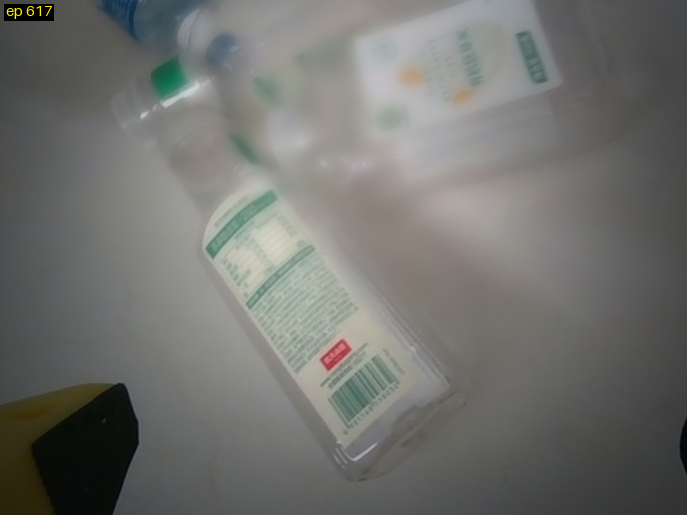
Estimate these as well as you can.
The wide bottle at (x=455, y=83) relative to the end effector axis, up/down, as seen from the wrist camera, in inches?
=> Up by 0.4 in
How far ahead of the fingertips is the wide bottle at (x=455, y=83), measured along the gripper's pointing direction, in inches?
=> Approximately 7.3 in
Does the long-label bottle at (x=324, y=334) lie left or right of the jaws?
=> Left
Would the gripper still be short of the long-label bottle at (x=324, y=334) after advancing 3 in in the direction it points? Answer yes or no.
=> Yes
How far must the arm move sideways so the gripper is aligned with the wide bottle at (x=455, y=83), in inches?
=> Right by 0.9 in
